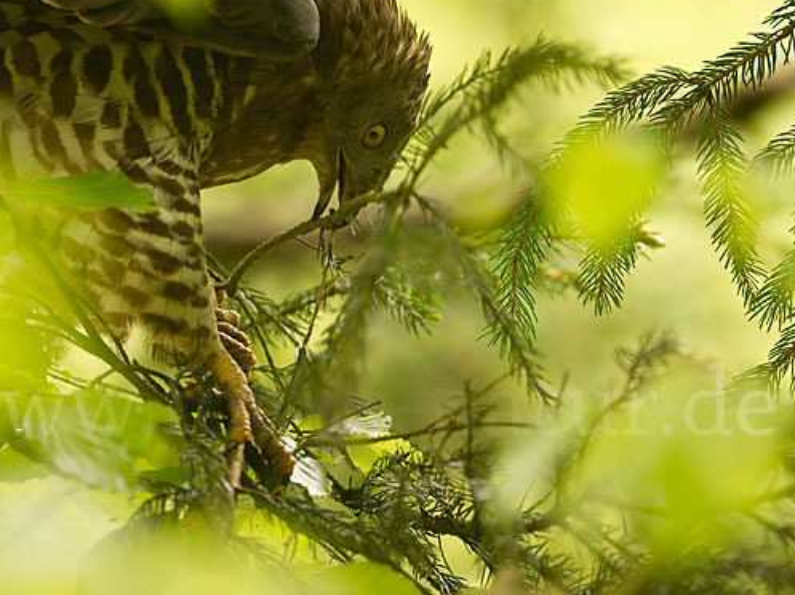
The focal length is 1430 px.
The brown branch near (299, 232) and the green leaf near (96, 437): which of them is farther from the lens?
the brown branch
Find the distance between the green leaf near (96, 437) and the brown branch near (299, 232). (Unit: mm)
171 millimetres
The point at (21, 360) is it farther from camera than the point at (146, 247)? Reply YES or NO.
NO
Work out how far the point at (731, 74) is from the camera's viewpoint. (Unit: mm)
724 millimetres
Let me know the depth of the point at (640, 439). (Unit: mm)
639 millimetres
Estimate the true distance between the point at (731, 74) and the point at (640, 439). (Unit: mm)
205 millimetres
